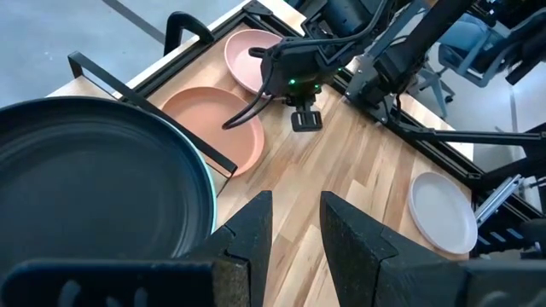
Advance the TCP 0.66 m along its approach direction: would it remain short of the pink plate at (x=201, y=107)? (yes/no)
no
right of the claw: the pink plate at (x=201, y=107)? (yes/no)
no
